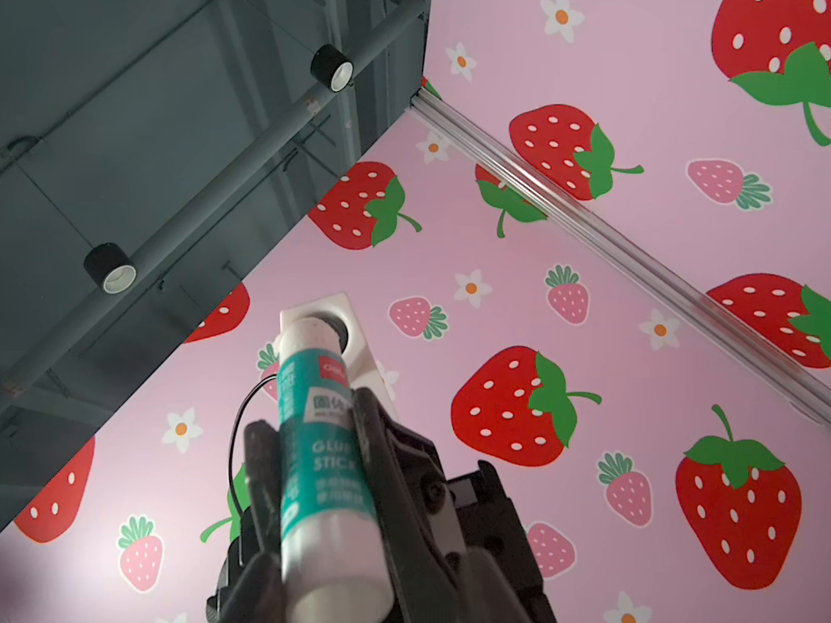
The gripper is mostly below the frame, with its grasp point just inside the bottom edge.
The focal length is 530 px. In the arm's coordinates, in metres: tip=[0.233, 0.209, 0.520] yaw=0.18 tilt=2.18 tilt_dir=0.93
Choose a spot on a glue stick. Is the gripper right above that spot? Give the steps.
Glue stick: at (337, 581)
Where the gripper would land: (371, 587)
Gap right in the picture ≈ -0.004 m
Gap up in the picture ≈ -0.004 m
Picture right, in the arm's axes = (cos(yaw), sin(yaw)) = (cos(0.18), sin(0.18)) = (0.984, 0.179)
Picture up, in the arm's axes = (-sin(yaw), cos(yaw)) = (-0.179, 0.984)
Move = gap right · picture right + gap up · picture up = -0.004 · (0.984, 0.179) + (-0.004) · (-0.179, 0.984) = (-0.003, -0.005) m
Target = tip + move = (0.233, 0.209) + (-0.003, -0.005) = (0.230, 0.204) m
Distance to move = √((-0.003)² + (-0.005)²) = 0.006 m
Lined up (within 0.02 m)? 0.006 < 0.02, so yes
